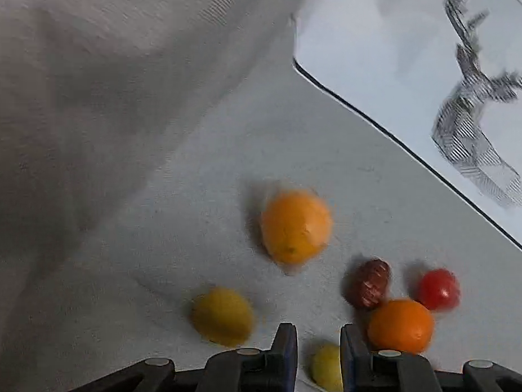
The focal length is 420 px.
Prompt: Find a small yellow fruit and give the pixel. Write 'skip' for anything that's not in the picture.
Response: (328, 368)

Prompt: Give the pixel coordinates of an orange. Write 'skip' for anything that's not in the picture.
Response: (401, 325)

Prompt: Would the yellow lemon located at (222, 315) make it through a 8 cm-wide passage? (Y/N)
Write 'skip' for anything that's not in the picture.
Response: Y

